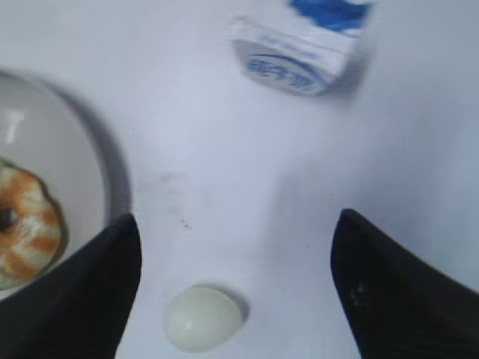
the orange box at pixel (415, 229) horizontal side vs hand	not in frame
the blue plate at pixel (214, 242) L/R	no blue plate in view
